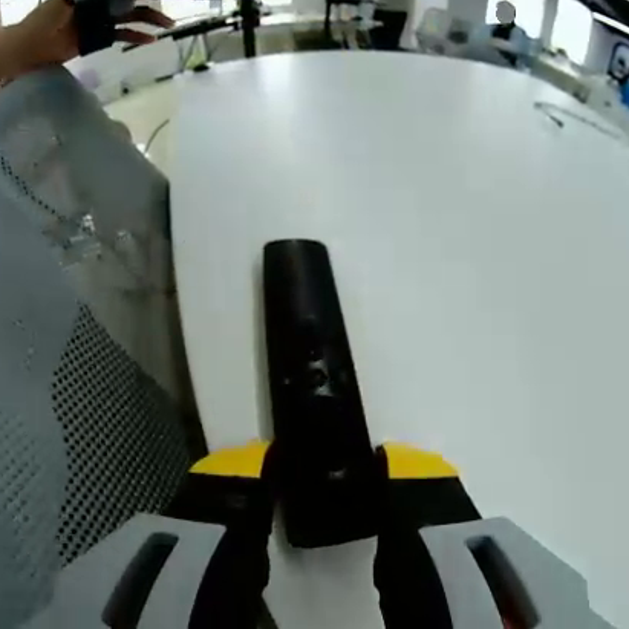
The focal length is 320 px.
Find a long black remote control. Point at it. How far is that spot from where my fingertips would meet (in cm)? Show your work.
Where the fingertips would meet: at (348, 419), depth ≈ 12.8 cm
Long black remote control: at (325, 461), depth ≈ 9.8 cm
Forward = object depth - fingertip depth = 9.8 - 12.8 = -3.0 cm
Right of the fingertips ≈ -1.0 cm
Down from the fingertips ≈ 0.3 cm
Straight-line distance = √(forward² + right² + down²) = √((-3.0)² + (-1.0)² + 0.3²) = 3.2 cm
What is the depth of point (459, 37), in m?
1.775
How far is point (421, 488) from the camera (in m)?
0.074
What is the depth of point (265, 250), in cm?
16.9
